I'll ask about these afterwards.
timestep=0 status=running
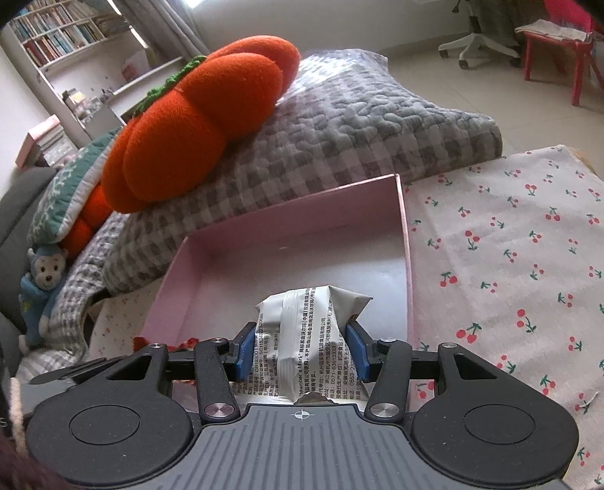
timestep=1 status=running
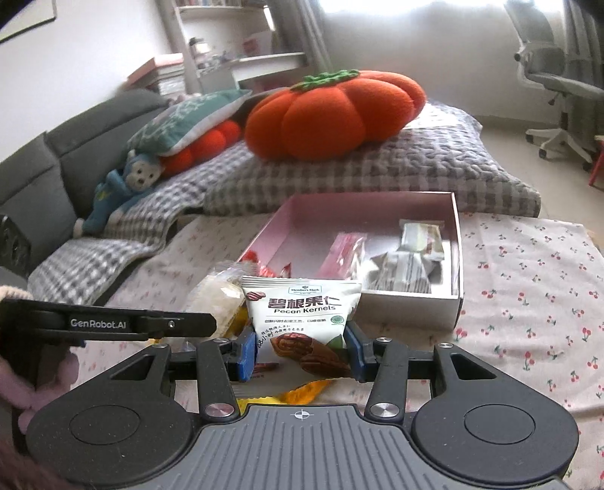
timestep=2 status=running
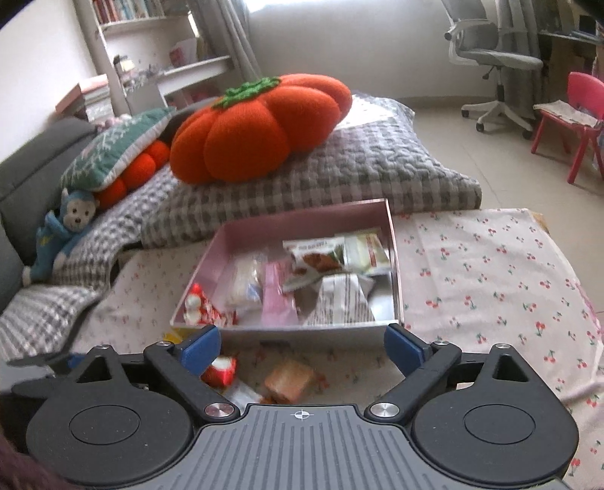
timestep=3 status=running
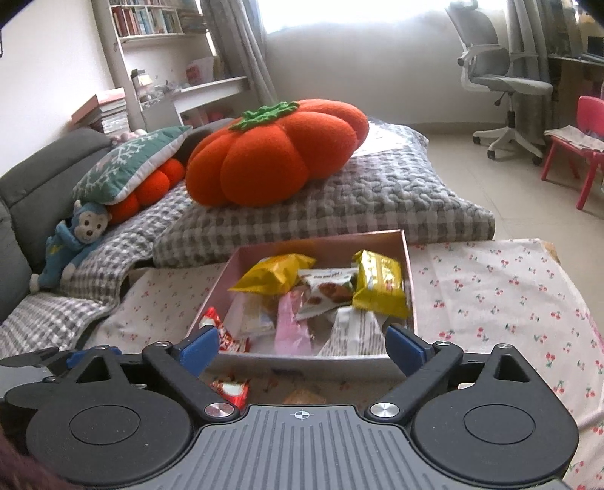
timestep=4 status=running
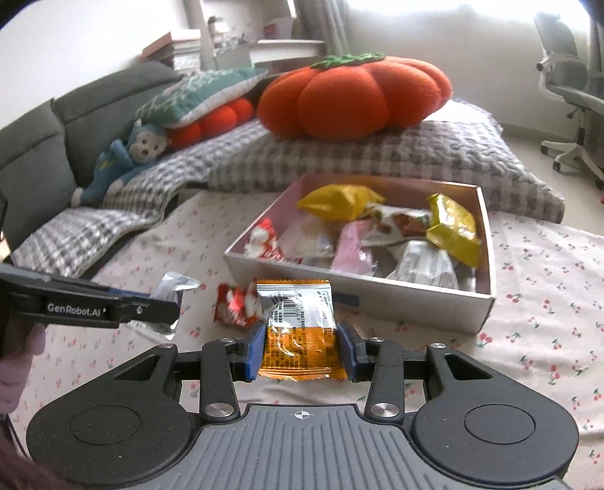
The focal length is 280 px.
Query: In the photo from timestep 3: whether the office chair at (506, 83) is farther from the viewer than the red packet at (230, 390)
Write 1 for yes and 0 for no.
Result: 1
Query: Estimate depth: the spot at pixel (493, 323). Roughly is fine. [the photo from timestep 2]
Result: 24 cm.
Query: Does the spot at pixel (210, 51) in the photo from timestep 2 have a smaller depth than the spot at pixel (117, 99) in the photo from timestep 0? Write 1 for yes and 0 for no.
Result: 0
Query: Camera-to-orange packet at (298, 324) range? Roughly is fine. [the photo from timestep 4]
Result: 14 cm.
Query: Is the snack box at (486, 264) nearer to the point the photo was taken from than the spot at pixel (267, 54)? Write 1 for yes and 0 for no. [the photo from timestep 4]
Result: 1
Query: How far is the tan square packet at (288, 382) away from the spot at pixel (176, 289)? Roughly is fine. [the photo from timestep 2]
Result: 27 cm.
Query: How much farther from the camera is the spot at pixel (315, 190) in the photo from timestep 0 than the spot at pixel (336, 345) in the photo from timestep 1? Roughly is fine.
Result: 17 cm.
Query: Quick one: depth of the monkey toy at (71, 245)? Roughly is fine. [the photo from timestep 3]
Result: 56 cm.
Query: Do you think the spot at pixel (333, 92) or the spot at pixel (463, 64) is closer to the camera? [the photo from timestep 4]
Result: The spot at pixel (333, 92).
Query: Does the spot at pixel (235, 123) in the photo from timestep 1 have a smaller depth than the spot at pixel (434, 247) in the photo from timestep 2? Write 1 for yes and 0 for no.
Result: 0
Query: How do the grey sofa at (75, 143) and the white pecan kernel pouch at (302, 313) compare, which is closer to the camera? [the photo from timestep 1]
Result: The white pecan kernel pouch.
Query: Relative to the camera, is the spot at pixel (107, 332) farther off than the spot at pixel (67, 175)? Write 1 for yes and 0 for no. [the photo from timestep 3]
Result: 0
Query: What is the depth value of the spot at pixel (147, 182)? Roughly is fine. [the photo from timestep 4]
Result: 54 cm.
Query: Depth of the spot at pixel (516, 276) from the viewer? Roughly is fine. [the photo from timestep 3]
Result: 30 cm.
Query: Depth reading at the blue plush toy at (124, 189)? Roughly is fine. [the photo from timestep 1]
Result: 65 cm.
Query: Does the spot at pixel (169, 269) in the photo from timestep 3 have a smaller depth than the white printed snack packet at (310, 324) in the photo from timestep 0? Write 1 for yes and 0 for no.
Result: 0
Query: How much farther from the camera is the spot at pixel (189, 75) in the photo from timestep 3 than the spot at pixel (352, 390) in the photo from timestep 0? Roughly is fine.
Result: 164 cm.
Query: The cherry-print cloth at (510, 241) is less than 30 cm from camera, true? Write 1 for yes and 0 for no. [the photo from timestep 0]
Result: 1
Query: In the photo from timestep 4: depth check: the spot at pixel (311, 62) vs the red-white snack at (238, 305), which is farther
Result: The spot at pixel (311, 62).
